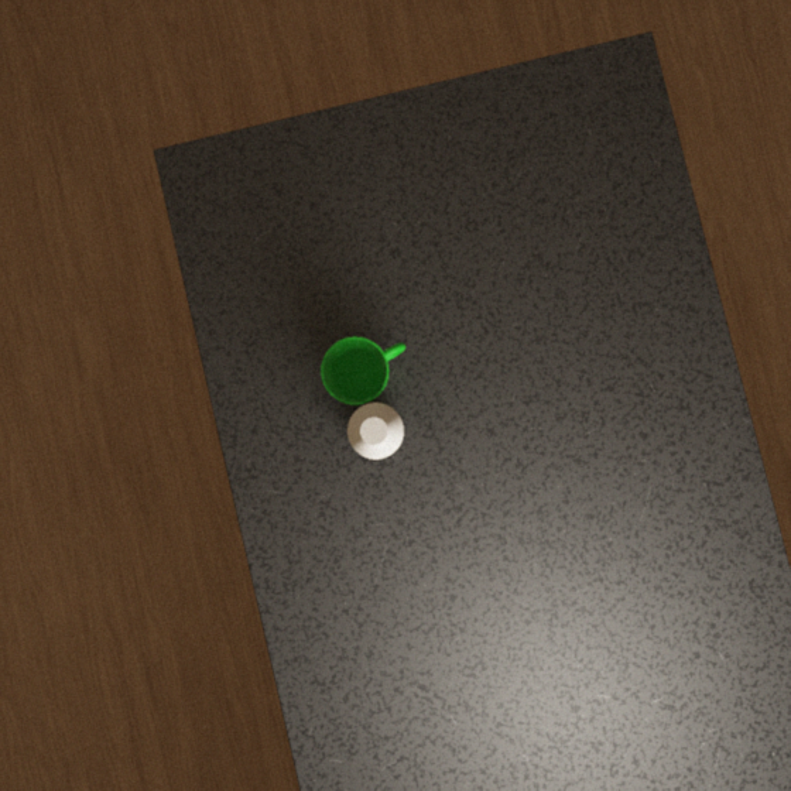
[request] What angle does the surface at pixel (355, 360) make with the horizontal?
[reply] 0°
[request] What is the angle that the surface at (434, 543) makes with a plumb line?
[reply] 90°
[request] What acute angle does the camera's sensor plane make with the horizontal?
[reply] 2°
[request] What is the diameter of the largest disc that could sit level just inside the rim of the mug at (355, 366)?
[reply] 0.080 metres
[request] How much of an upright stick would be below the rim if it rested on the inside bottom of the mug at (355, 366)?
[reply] 0.069 metres
